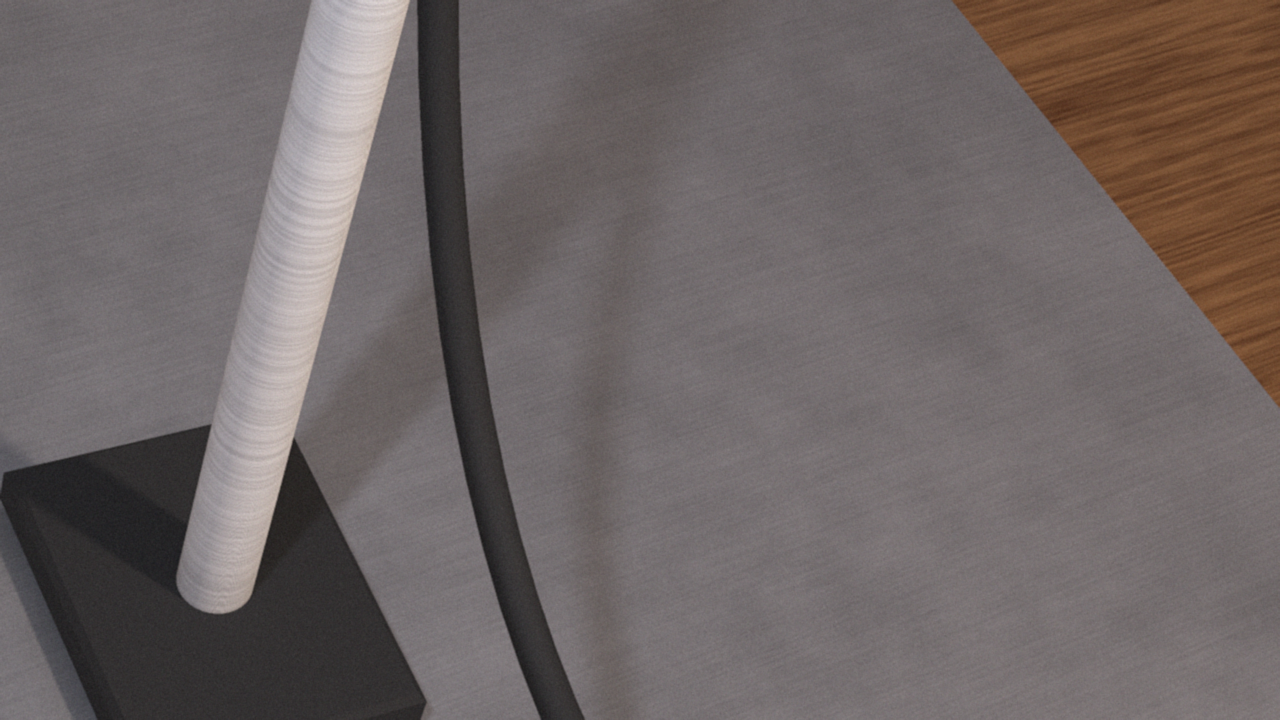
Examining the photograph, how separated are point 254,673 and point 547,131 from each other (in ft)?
0.762

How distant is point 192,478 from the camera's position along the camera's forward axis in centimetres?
86.6

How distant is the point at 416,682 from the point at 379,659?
0.036 ft

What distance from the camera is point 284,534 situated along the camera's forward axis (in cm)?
86.2

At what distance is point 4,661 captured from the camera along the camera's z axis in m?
0.835

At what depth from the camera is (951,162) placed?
1032 millimetres

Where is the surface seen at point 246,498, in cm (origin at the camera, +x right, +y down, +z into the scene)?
(-9.5, 3.4, 80.5)

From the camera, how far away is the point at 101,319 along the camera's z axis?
2.990ft

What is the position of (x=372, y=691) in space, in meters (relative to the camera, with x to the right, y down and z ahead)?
(-0.068, 0.084, 0.838)

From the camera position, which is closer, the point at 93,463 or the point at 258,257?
the point at 258,257

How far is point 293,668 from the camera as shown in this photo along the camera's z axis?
836 mm

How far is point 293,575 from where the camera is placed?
0.854m

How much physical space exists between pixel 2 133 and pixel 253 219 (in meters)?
0.075

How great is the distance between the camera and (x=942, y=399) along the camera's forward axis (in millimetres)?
968

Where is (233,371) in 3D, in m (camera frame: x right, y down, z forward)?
(-0.095, 0.003, 0.775)

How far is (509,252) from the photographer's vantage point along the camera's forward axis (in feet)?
3.162

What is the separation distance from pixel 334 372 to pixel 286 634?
10.2 centimetres

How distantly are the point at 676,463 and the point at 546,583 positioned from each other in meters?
0.060

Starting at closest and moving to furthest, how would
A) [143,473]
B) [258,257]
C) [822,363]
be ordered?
[258,257], [143,473], [822,363]

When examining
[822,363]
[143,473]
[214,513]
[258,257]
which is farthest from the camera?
[822,363]

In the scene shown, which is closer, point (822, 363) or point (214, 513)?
point (214, 513)

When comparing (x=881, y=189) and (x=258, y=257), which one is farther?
(x=881, y=189)

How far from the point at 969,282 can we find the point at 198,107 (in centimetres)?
23.6
